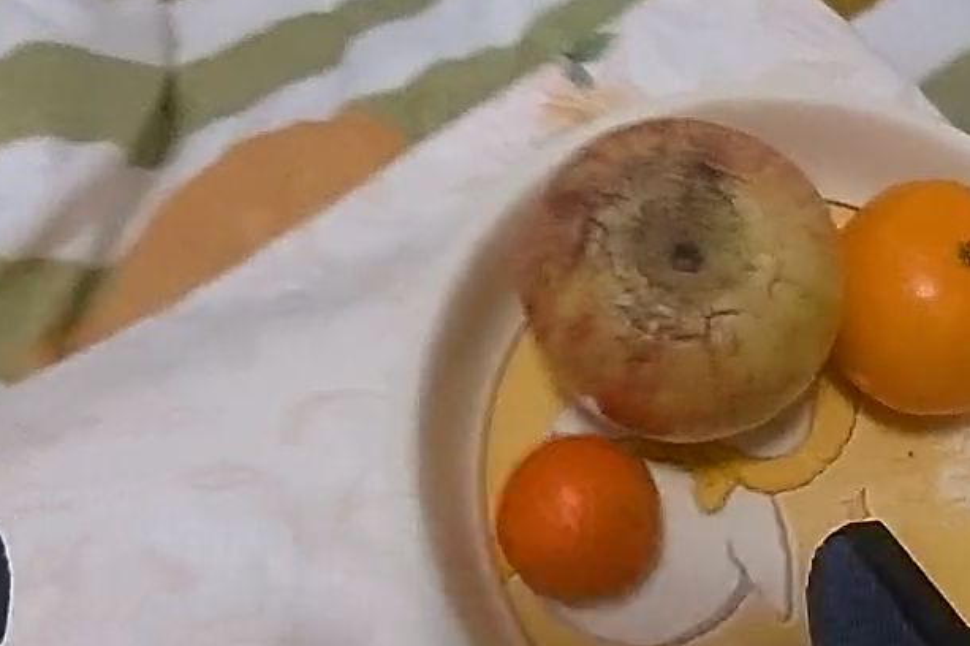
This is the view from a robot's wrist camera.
If this image had been mistakenly mirrored left-to-right, on which side of the small orange mandarin seen at (x=579, y=496) would the bigger orange seen at (x=942, y=298) appear, left or right? Format: JSON

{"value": "left"}

With y measured upward from the image's bottom edge, is the y of the small orange mandarin seen at (x=579, y=496) less than the y of the bigger orange seen at (x=942, y=298)? Format: JSON

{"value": "yes"}

If you rotated the image a half turn, which side of the bigger orange seen at (x=942, y=298) would the small orange mandarin seen at (x=579, y=496) be on, right or left? Format: JSON

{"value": "right"}

